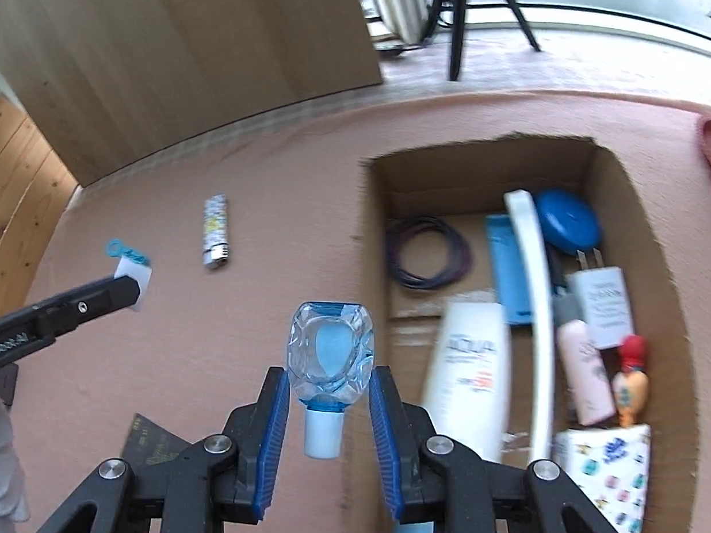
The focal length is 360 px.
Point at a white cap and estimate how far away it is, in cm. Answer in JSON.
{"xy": [321, 425], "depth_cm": 10.8}
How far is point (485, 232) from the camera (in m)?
0.23
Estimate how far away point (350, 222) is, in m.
0.28
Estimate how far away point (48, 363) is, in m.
0.34
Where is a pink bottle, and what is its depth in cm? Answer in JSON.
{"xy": [583, 365], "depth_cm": 14.3}
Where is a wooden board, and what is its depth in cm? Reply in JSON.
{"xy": [164, 15], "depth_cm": 29.4}
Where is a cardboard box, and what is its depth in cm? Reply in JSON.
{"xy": [462, 183], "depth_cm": 22.1}
